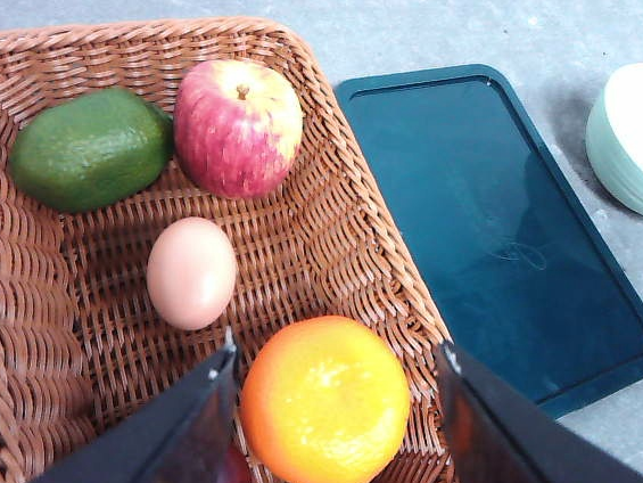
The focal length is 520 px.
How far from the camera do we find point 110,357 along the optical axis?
270 millimetres

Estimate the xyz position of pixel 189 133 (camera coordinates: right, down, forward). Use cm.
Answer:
(-6.9, -5.6, 27.3)

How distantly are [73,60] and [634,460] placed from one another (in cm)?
40.9

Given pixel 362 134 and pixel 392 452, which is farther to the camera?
pixel 362 134

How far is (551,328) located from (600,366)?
1.55 inches

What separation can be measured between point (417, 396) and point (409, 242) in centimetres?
11.9

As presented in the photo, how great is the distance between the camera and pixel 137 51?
11.92 inches

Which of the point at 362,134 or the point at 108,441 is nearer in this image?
the point at 108,441

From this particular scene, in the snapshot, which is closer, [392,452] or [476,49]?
[392,452]

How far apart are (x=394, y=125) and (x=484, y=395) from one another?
31.9cm

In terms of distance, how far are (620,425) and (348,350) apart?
0.699ft

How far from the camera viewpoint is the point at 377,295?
0.280 metres

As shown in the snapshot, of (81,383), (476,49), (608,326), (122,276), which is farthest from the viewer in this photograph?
(476,49)

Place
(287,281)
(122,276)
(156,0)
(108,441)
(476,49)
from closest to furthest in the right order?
(108,441) → (122,276) → (287,281) → (156,0) → (476,49)

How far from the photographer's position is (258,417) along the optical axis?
226 millimetres

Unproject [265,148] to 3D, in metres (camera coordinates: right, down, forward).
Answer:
(-0.029, -0.049, 0.274)

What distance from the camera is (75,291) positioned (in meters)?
0.276

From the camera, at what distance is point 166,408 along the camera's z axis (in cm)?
9.6

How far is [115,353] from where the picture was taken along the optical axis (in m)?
0.270

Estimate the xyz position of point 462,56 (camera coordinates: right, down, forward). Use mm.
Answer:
(125, -164, 451)

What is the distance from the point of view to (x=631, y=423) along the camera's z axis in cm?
33.0

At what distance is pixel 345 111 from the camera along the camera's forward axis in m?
0.388

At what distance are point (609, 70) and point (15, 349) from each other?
53.3 cm
